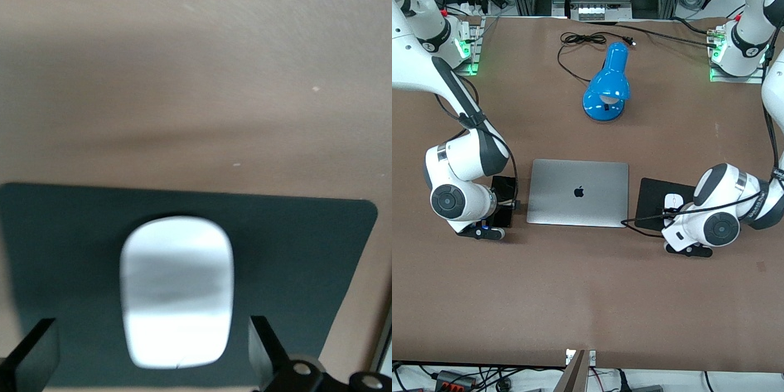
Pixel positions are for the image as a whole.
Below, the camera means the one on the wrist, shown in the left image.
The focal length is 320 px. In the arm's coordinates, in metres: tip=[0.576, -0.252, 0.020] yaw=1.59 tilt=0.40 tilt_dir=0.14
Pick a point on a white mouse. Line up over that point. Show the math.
White mouse: pixel (175, 289)
Spot straight below the gripper: (155, 301)
Gap right in the image ≈ 0.011 m
Gap up in the image ≈ 0.007 m
Image right, in the arm's axes = (cos(yaw), sin(yaw)) = (cos(1.59), sin(1.59)) = (-0.019, 1.000)
Image up, in the arm's axes = (-sin(yaw), cos(yaw)) = (-1.000, -0.019)
Move = gap right · image right + gap up · image up = 0.011 · (-0.019, 1.000) + 0.007 · (-1.000, -0.019) = (-0.007, 0.011) m
New position = tip + move = (0.576, -0.252) + (-0.007, 0.011) = (0.569, -0.241) m
Length of the move = √((-0.007)² + 0.011²) = 0.013 m
Already lined up (within 0.02 m)? 0.013 < 0.02, so yes
